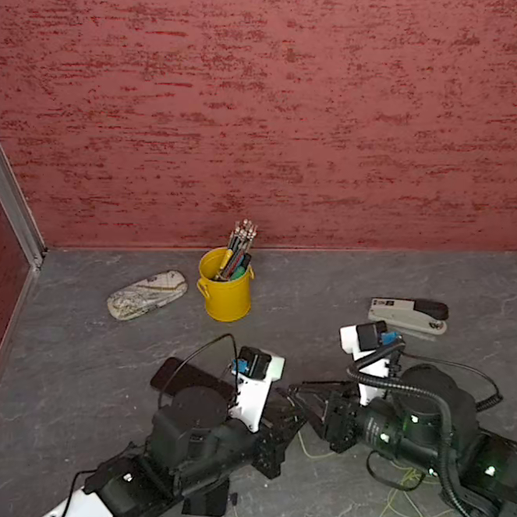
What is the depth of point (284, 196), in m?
1.15
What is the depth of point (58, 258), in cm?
123.9
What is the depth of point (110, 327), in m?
1.10
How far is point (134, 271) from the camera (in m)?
1.22
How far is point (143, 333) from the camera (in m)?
1.11
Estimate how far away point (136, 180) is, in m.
1.12
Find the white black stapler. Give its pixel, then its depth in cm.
(412, 316), 108.9 cm
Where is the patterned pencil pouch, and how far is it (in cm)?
(152, 291), 112.2 cm
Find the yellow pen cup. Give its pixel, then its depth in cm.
(228, 301), 108.4 cm
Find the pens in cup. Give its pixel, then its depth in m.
(235, 267), 1.049 m
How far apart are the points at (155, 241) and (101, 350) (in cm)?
28.8
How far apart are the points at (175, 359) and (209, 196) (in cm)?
34.1
